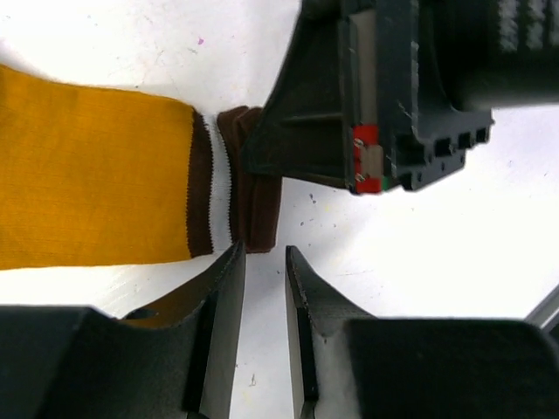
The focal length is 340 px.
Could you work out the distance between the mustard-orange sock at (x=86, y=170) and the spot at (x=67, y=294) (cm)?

Approximately 5.9cm.

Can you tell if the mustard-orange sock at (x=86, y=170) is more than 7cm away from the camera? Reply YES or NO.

YES.

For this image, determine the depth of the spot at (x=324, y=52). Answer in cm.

Approximately 12.3cm.

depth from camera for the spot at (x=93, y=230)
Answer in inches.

Approximately 6.2in.

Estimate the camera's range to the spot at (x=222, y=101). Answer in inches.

Approximately 7.1in.

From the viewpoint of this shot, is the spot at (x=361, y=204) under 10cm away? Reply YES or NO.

NO.

